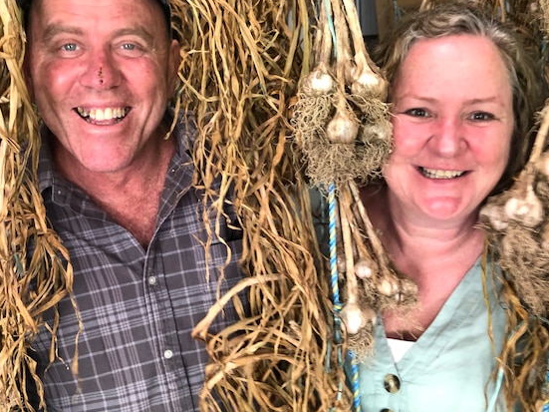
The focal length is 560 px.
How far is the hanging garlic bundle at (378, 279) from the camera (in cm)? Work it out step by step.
Edge pixels: (348, 178), (367, 353)
Physical size ≈ 25.0 cm
Apparent size = √((367 - 348)² + (353 - 178)²) = 176 px
Distance from the camera = focal length × physical size / apparent size = 560 × 25.0 / 176 = 79.5 cm
